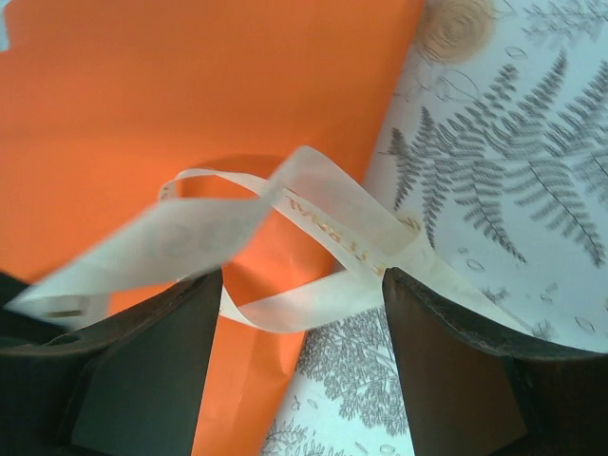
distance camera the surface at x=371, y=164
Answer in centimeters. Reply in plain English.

Measured from the camera, the surface at x=371, y=164 is 22.0 centimetres away.

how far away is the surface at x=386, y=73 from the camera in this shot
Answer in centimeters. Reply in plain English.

The z-distance from the camera to the surface at x=386, y=73 is 20.0 centimetres.

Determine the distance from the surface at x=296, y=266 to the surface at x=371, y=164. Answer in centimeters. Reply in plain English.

The direct distance between the surface at x=296, y=266 and the surface at x=371, y=164 works out to 7.4 centimetres.

